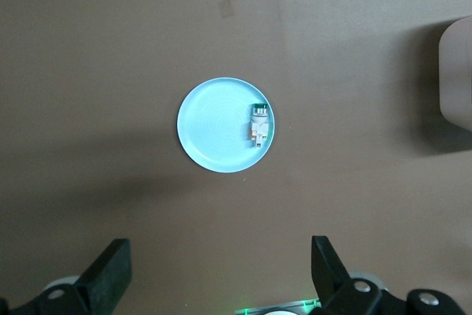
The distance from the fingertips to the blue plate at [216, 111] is 44.0 centimeters.
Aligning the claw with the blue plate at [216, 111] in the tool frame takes 4.0 centimeters to the left and 5.8 centimeters up.
